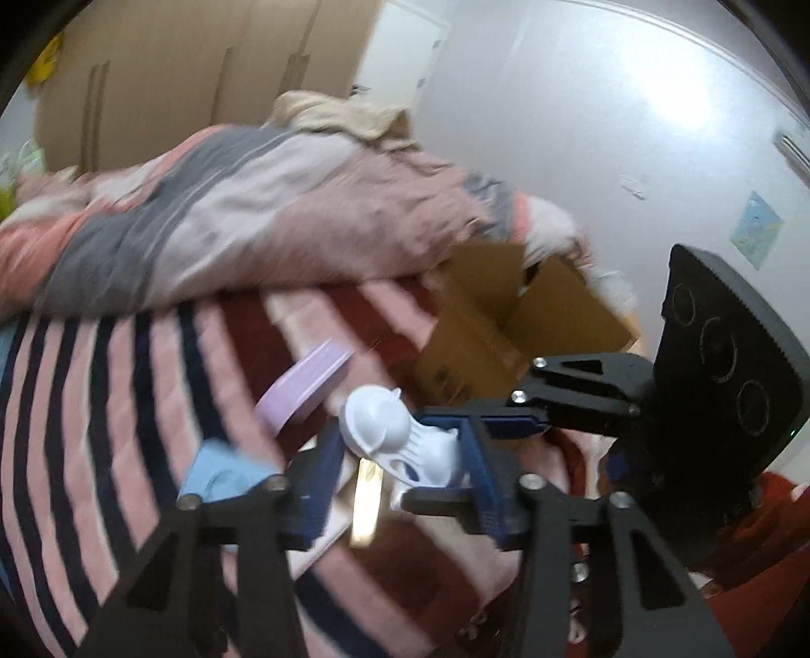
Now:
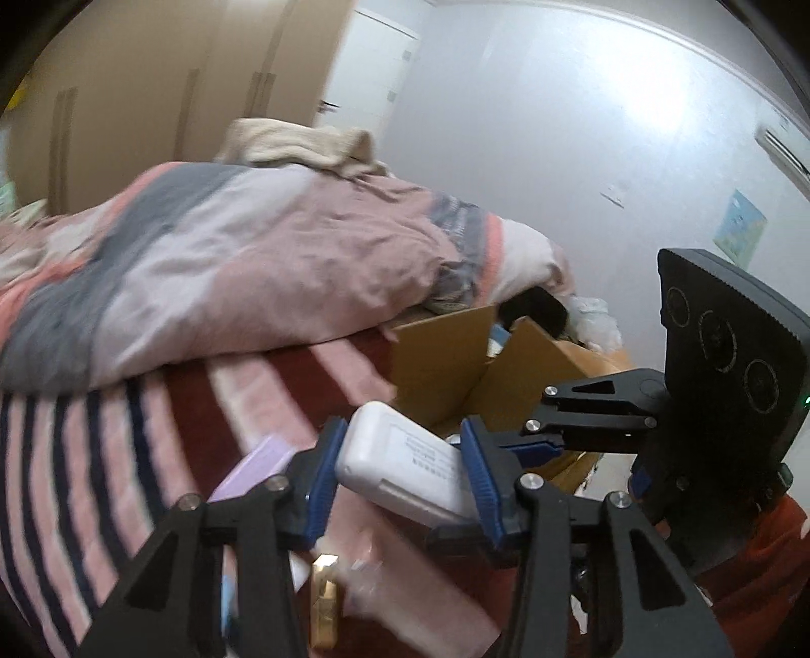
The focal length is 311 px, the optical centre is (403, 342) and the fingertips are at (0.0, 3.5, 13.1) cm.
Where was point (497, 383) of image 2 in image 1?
[529, 314]
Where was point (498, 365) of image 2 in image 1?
[530, 298]
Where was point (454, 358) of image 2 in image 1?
[492, 288]
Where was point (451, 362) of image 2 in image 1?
[490, 291]
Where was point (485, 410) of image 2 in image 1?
[519, 338]
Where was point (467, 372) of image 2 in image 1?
[503, 301]
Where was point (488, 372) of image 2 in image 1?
[521, 303]
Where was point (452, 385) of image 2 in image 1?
[491, 310]
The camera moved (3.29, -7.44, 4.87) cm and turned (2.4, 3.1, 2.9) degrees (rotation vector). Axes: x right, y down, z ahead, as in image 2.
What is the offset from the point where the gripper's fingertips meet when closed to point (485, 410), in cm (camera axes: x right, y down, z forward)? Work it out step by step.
Match in image 1: (519, 338)
Lens distortion: small
Corrected for the turn = (519, 338) rotated by (-2.4, -3.1, -2.9) degrees = (500, 346)
Disparity in y = 346 - 410 = -64 px
Pixels from centre = 346 - 342 = 4 px
Depth = (focal length × move down - pixels from centre × move ahead) / disparity = (311 × (-7.44) - 4 × 4.87) / (-64) = (-2313.84 - 19.48) / (-64) = -2333.32 / (-64) = 36.5 cm
Right of the camera ≈ 10.0 cm
Down from the camera ≈ 8.2 cm
From the fingertips = (right, down, depth) - fingertips = (10.0, 8.2, 36.5) - (0.0, 3.5, 13.1) = (10.0, 4.7, 23.4) cm
If I closed now, would that point be between the fingertips? no
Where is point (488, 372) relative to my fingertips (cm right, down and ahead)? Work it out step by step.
Match in image 1: (521, 303)
Lens distortion: small
Corrected for the turn = (521, 303) rotated by (-2.4, -3.1, -2.9) degrees = (500, 311)
Disparity in y = 311 - 372 = -61 px
Pixels from centre = 311 - 342 = -31 px
Depth = (focal length × move down - pixels from centre × move ahead) / disparity = (311 × (-7.44) - (-31) × 4.87) / (-61) = (-2313.84 - (-150.97)) / (-61) = -2162.87 / (-61) = 35.5 cm
Right of the camera ≈ 9.9 cm
Down from the camera ≈ 3.5 cm
From the fingertips = (right, down, depth) - fingertips = (9.9, 3.5, 35.5) - (0.0, 3.5, 13.1) = (9.9, 0.0, 22.4) cm
If I closed now, would that point be between the fingertips? no
